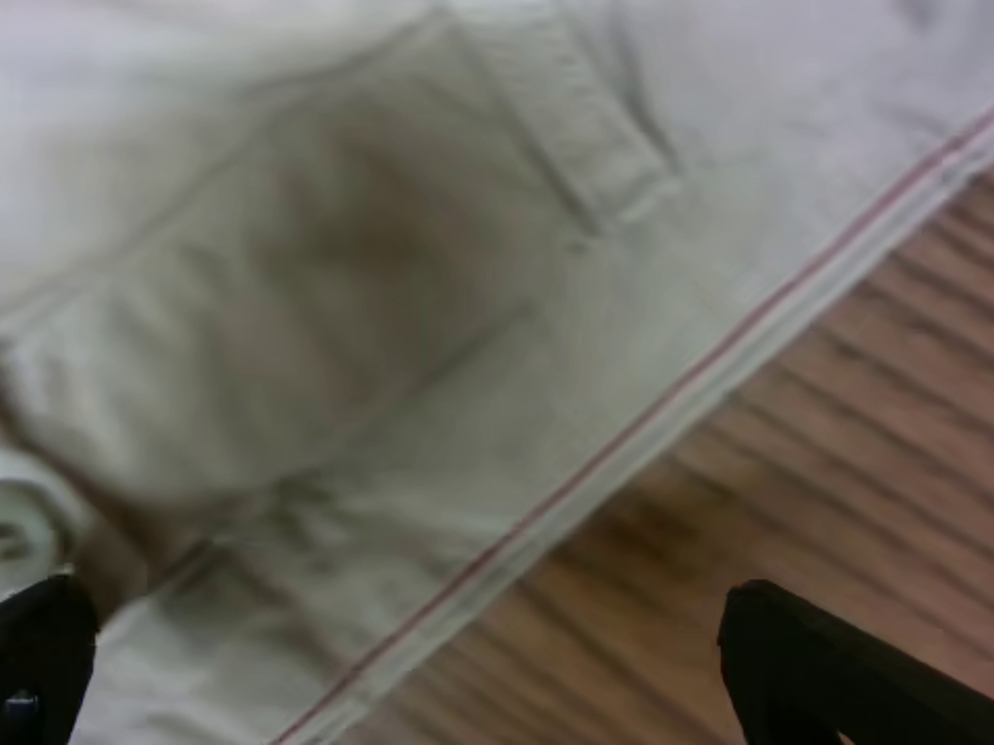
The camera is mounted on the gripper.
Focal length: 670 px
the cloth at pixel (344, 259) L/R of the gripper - Left
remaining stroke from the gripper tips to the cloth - 36 millimeters
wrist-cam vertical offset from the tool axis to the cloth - Up by 42 millimeters
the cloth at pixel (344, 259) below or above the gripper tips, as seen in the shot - Above
